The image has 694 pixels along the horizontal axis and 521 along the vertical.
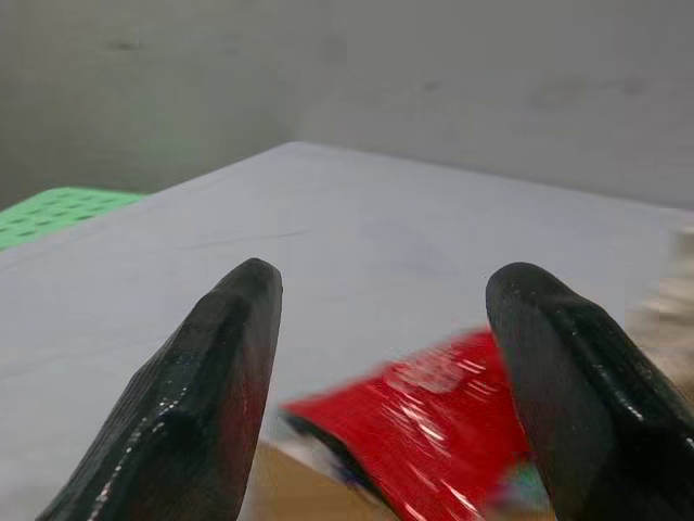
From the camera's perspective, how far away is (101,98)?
0.90 metres

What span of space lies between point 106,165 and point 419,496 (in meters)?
1.01

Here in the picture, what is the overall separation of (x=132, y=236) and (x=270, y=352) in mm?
324

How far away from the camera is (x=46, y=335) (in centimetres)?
24.5

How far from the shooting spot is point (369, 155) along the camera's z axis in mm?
827

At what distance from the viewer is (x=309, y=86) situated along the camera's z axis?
32.21 inches

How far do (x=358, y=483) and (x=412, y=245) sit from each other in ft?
0.91

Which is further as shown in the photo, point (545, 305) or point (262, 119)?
point (262, 119)

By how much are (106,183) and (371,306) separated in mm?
889

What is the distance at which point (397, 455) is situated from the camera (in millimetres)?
173

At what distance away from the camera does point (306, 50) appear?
80.4cm

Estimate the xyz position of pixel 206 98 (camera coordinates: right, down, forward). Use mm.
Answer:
(-268, -301, 845)

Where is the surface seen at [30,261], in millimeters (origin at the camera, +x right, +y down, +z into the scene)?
(-226, 4, 315)

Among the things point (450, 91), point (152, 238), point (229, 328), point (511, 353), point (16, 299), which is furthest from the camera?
point (450, 91)

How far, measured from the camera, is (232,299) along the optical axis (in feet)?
0.25

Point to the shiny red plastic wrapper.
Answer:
(433,419)

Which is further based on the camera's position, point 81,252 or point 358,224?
point 358,224

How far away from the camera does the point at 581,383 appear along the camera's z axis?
64 millimetres
